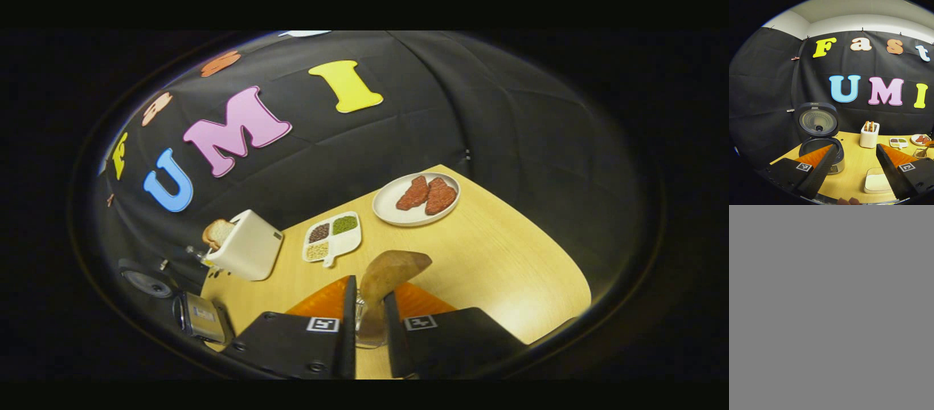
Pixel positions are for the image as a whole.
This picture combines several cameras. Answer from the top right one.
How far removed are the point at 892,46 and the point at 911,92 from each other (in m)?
0.64

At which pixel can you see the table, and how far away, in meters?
[856, 159], 0.473 meters

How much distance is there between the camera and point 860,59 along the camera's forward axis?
84.6 centimetres

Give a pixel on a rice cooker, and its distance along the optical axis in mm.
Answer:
(813, 144), 482 mm

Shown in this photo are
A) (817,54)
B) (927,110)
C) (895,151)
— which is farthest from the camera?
(817,54)

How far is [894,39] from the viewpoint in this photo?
2.098ft

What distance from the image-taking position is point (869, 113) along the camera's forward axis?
86.5 centimetres

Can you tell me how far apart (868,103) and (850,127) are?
1.197 ft

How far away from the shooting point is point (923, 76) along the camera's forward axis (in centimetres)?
55.5

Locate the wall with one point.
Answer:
(760, 85)

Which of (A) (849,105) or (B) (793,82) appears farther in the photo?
(B) (793,82)

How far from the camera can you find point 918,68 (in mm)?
572

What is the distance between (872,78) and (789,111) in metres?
1.04

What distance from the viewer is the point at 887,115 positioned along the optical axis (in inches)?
31.12

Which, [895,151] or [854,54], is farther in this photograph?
[854,54]

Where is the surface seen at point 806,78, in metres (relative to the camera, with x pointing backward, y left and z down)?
(-1.091, 0.322, -0.334)

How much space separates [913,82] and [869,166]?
942 mm

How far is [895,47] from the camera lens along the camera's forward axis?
65.9cm

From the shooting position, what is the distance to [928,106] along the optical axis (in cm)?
57.3

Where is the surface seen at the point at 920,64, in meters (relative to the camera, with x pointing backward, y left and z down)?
(-0.549, -0.897, -0.493)
